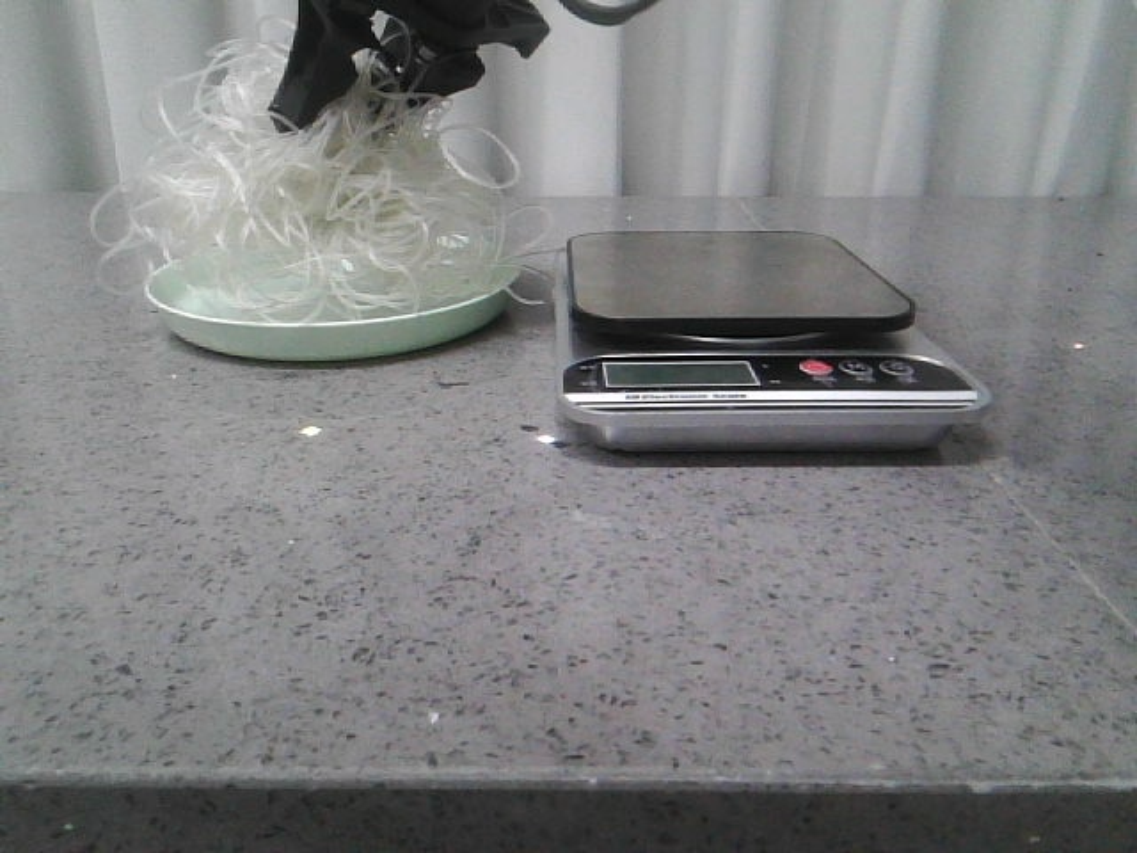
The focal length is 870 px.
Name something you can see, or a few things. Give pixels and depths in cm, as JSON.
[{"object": "black silver kitchen scale", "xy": [722, 338], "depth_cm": 34.0}]
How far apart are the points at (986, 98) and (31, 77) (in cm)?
84.8
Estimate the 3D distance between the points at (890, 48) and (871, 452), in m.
0.56
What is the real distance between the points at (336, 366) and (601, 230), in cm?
44.0
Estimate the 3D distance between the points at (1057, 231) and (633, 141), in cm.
38.4
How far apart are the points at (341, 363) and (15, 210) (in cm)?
58.5
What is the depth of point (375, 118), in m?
0.38
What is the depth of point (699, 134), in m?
0.80
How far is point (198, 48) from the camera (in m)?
0.75
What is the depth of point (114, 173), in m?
0.85
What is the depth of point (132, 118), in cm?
73.9
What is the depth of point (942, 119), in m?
0.80
